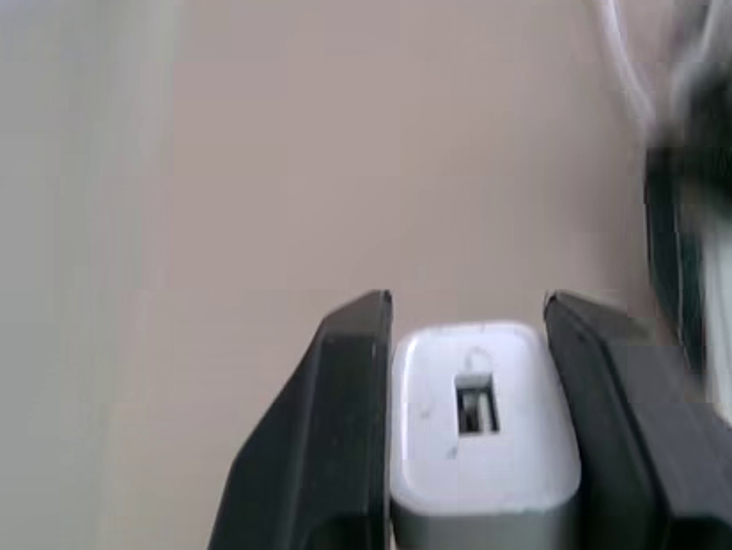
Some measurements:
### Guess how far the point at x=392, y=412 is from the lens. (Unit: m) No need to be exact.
0.08 metres.

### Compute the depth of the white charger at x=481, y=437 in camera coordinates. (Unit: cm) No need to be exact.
8 centimetres.

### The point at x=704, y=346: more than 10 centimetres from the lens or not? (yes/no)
Yes.

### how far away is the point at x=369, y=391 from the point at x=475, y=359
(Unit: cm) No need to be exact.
2 centimetres.

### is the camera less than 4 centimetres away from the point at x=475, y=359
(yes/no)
No.

